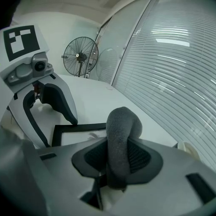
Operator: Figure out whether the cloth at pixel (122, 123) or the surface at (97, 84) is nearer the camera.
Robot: the cloth at pixel (122, 123)
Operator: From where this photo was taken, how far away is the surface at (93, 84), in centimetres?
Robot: 45 centimetres
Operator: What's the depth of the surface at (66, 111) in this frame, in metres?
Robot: 0.12 metres
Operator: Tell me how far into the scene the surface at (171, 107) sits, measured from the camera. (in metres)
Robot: 0.21 metres
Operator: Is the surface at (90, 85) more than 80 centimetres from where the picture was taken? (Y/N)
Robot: N
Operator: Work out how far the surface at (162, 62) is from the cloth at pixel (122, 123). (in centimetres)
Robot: 40 centimetres
